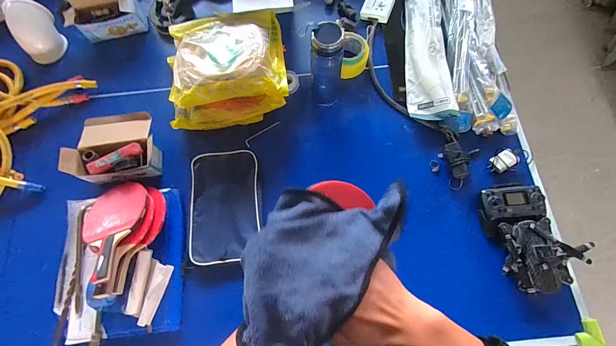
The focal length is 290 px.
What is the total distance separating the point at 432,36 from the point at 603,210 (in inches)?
52.01

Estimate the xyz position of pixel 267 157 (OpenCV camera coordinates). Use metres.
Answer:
(-0.106, -0.041, 0.763)

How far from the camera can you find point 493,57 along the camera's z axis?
0.78m

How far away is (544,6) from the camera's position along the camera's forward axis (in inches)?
68.27

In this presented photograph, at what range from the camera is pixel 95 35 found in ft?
2.75

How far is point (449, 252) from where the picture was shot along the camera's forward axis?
738 millimetres

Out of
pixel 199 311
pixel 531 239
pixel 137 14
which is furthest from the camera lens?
pixel 137 14

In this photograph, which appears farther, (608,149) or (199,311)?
(608,149)

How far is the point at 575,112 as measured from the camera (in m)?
1.53

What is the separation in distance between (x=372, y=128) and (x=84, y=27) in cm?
87.1

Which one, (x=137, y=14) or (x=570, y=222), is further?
(x=570, y=222)

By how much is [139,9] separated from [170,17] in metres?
0.09

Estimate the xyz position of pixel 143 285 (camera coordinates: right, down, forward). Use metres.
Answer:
(-0.365, 0.251, 0.641)

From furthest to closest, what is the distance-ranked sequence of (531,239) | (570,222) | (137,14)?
1. (570,222)
2. (137,14)
3. (531,239)

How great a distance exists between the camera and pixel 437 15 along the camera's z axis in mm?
790

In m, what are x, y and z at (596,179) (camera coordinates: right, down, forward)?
(1.418, 0.030, 1.418)

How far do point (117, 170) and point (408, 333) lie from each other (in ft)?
2.29

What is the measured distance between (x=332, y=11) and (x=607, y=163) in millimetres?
1555

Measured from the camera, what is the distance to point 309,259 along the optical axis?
275 mm

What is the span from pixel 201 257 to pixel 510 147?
2.650 ft

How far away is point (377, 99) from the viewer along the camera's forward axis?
0.81m

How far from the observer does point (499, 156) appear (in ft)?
2.33
